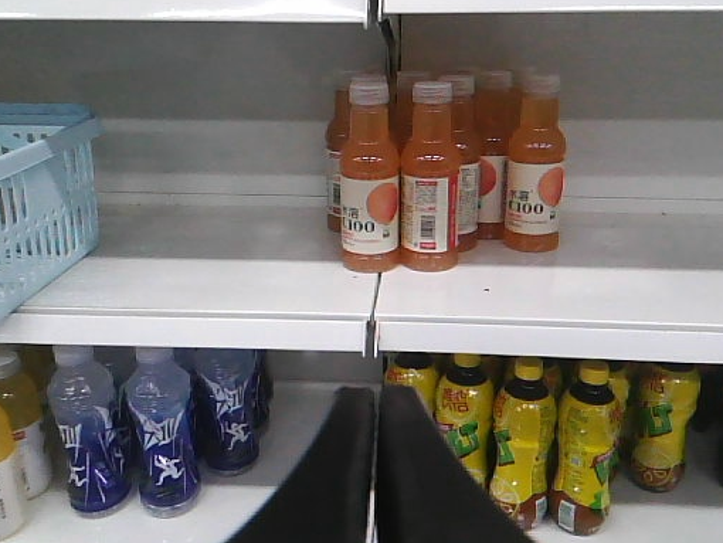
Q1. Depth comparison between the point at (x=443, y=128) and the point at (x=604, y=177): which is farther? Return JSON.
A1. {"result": "point at (x=604, y=177)"}

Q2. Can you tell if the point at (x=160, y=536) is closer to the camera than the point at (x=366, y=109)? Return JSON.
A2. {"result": false}

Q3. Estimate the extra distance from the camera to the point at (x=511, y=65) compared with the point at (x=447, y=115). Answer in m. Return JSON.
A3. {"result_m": 0.190}

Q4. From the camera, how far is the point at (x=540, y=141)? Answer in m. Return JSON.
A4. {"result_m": 0.773}

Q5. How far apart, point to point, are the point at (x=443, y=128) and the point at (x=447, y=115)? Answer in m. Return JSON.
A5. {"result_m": 0.014}

